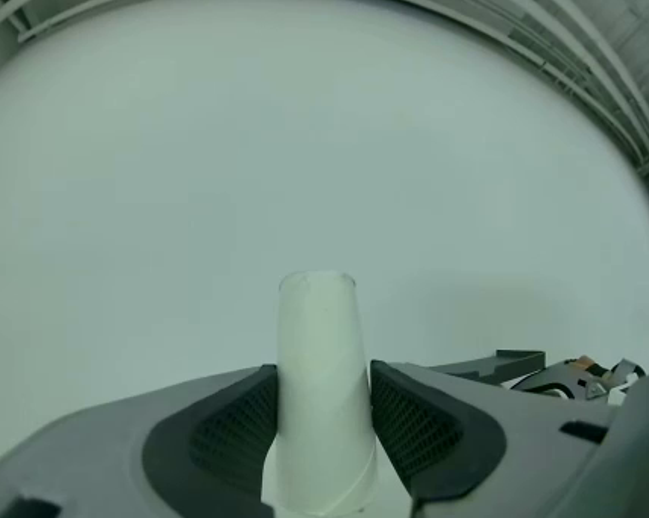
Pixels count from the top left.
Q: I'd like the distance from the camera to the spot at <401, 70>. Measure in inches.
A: It's roughly 20.0 inches from the lens.
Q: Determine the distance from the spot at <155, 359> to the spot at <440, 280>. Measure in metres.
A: About 0.408 metres apart.
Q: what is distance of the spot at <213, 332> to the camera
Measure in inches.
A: It's roughly 10.2 inches from the lens.
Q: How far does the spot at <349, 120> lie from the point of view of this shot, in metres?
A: I'd say 0.402 metres.
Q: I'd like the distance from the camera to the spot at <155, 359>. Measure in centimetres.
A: Estimated at 23.4 centimetres.
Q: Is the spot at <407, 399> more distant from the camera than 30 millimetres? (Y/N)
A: Y
